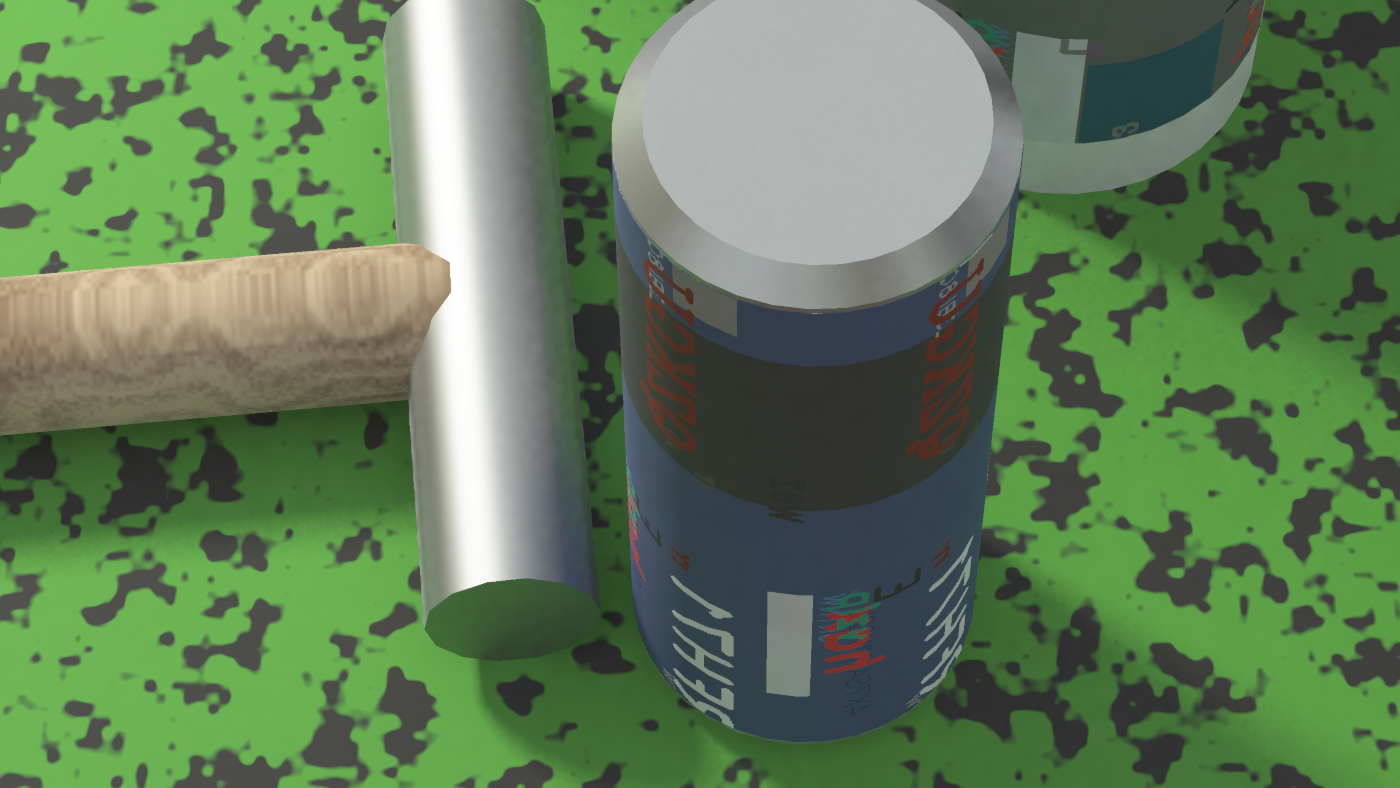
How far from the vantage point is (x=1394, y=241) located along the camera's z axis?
669 mm

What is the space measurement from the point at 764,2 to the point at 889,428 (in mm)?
59

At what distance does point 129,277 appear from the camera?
2.096 ft

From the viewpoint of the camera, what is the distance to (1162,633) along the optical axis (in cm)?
63.3

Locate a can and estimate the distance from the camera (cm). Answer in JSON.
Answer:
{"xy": [810, 350], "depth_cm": 51.9}

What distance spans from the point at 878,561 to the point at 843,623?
1.7cm

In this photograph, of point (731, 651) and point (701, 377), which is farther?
point (731, 651)

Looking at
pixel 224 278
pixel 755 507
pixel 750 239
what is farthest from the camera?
pixel 224 278

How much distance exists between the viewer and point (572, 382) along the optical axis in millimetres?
636

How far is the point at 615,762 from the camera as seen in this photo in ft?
2.042

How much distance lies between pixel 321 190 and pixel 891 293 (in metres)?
0.187

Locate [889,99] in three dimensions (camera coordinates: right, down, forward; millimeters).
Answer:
(24, -38, 522)

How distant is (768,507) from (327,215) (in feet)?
0.473

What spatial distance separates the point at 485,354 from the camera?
0.629 m

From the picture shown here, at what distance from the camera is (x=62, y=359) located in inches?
24.90

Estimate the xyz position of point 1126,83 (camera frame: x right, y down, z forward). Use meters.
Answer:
(0.068, -0.049, 0.648)

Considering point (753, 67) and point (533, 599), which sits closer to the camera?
point (753, 67)

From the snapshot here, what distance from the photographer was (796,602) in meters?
0.579
